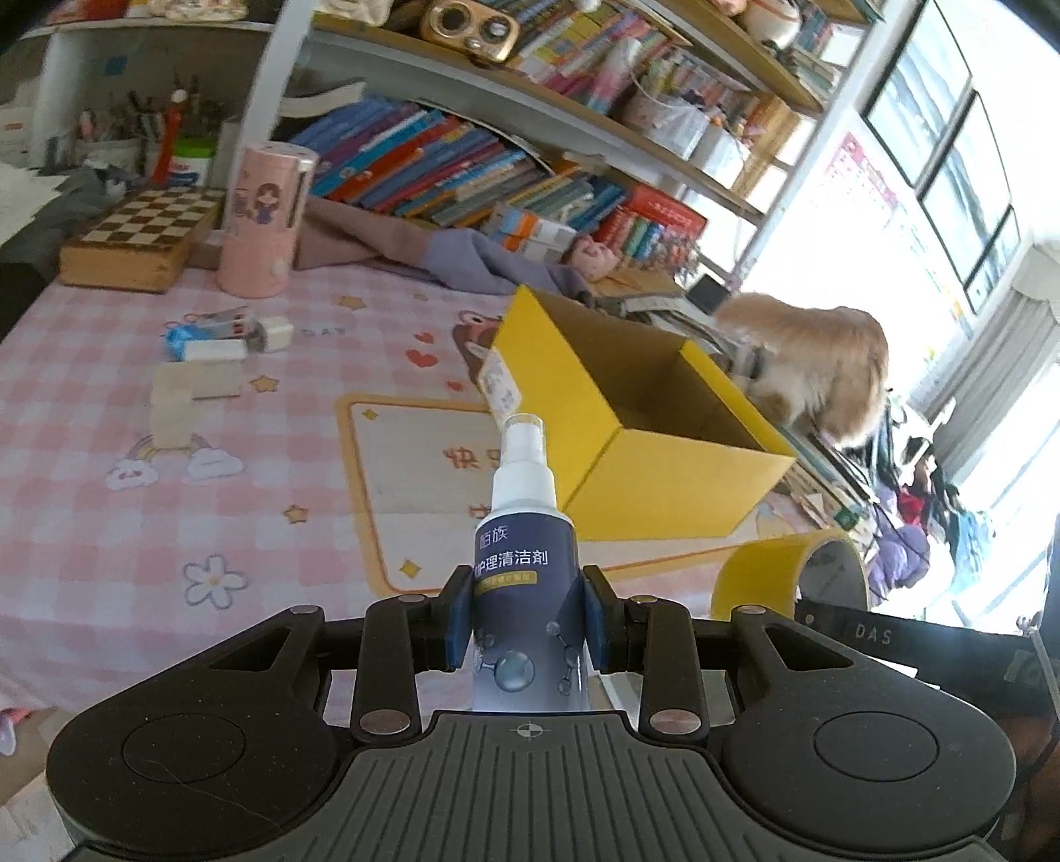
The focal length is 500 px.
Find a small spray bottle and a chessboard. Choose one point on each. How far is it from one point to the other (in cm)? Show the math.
Small spray bottle: pixel (528, 579), depth ≈ 12.2 cm
Chessboard: pixel (138, 246), depth ≈ 36.0 cm
Gap across the image ≈ 48.3 cm
Depth gap = 36.0 − 12.2 = 23.8 cm
Straight-line distance = √(gap across the image² + depth gap²) = √(48.3² + 23.8²) = 53.8 cm
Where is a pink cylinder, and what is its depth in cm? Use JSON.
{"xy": [273, 172], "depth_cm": 38.1}
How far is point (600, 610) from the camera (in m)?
0.104
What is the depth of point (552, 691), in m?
0.111
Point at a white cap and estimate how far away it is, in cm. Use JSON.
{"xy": [524, 480], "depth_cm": 14.2}
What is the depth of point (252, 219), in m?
0.406
